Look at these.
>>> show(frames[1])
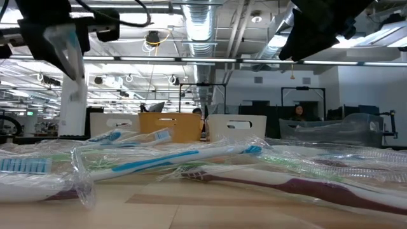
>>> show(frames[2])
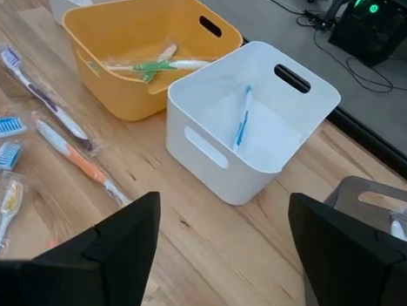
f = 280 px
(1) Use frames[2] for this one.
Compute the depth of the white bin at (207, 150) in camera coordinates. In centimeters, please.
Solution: ~27.7 centimeters
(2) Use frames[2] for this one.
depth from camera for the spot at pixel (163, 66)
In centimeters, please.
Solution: ~39.4 centimeters
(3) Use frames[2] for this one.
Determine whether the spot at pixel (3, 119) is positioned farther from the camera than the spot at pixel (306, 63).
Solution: No
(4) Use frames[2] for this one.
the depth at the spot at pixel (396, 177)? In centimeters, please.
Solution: ~41.2 centimeters
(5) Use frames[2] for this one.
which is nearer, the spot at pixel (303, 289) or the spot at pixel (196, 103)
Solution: The spot at pixel (303, 289)
